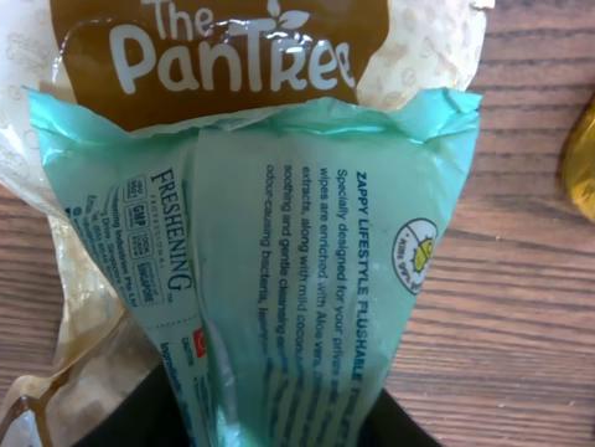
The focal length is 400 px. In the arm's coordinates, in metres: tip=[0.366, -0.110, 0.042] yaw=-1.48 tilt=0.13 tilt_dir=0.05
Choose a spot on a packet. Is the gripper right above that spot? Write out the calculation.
Packet: at (259, 216)
Going straight down, the gripper lands at: (255, 275)
Error right in the image ≈ 0.001 m
Error up in the image ≈ 0.041 m
Image right, in the arm's axes = (cos(yaw), sin(yaw)) = (cos(-1.48), sin(-1.48)) = (0.091, -0.996)
Image up, in the arm's axes = (-sin(yaw), cos(yaw)) = (0.996, 0.091)
Move = error right × image right + error up × image up = 0.001 × (0.091, -0.996) + 0.041 × (0.996, 0.091) = (0.041, 0.003) m
New position = tip + move = (0.366, -0.110) + (0.041, 0.003) = (0.407, -0.107) m
Distance to move = √(0.041² + 0.003²) = 0.041 m
Lined up (within 0.02 m)? 0.041 ≥ 0.02, so no
